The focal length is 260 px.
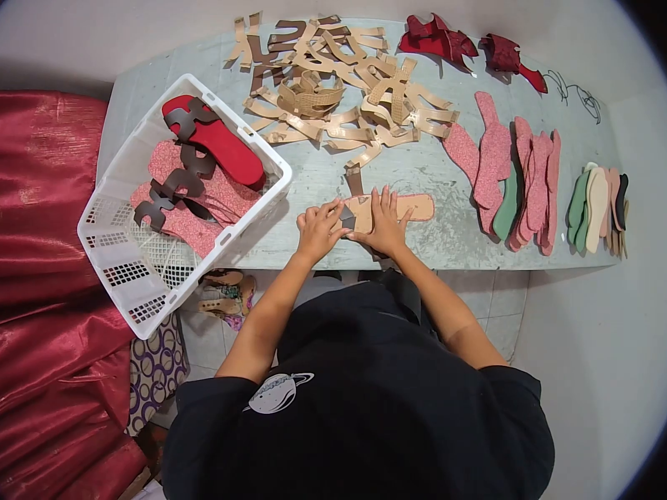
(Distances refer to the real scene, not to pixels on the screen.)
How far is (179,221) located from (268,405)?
44.0cm

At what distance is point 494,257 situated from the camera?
55.0cm

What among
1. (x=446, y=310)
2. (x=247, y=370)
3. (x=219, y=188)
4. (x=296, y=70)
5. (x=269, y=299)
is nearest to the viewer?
(x=247, y=370)

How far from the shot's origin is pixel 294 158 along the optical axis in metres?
0.540

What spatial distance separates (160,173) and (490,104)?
0.786 metres

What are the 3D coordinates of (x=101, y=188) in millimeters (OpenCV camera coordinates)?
(-519, -142, 392)

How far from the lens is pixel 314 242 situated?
19.62 inches

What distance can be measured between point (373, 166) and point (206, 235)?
1.295 ft

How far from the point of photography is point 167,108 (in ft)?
1.159

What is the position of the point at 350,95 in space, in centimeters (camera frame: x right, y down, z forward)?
(4.6, -35.8, 52.2)

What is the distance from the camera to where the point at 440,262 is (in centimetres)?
55.3

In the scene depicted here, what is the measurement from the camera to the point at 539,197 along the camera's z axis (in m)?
0.476

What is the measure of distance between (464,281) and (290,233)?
1.123m

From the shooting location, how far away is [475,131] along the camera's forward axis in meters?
0.531

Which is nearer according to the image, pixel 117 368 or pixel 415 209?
pixel 415 209

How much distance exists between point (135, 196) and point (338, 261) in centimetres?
46.8

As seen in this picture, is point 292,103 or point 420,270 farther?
point 292,103

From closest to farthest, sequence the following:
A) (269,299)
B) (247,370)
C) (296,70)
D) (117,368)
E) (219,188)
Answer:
(247,370)
(269,299)
(219,188)
(296,70)
(117,368)

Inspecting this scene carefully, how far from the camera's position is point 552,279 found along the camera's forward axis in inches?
49.89

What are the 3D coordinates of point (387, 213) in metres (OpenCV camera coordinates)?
(0.113, -0.075, 0.525)

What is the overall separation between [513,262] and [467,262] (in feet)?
0.483

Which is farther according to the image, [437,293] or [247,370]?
[437,293]

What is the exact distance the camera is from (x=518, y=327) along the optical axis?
4.229 feet
